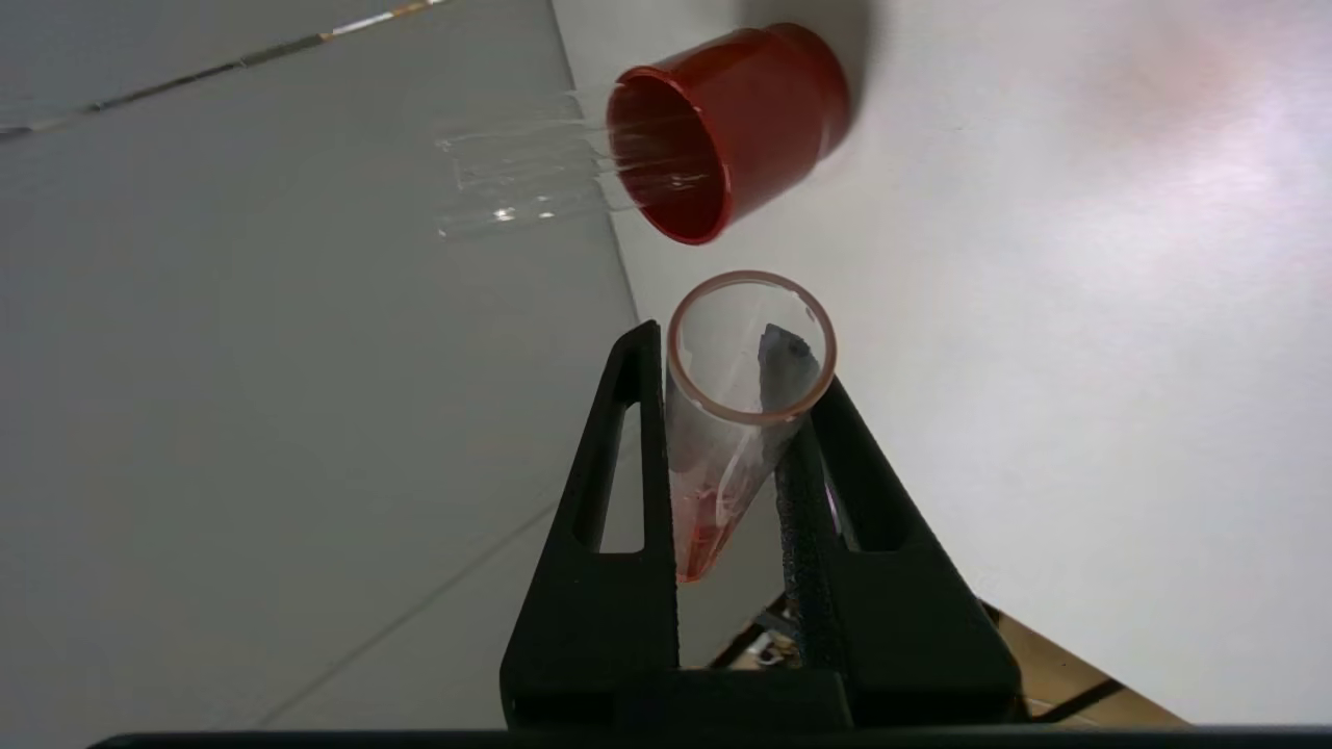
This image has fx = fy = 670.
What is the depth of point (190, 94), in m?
0.356
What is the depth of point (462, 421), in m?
0.539
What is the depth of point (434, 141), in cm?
44.7
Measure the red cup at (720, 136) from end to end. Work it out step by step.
Actual size: about 11.4 cm
Edge pixels: (620, 172), (848, 91)
Size in pixels = sqrt((848 - 620)^2 + (172 - 91)^2) = 242 px
